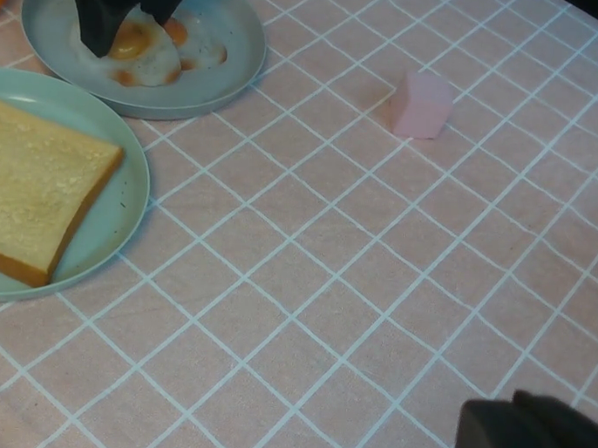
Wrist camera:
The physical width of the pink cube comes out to 5 cm.
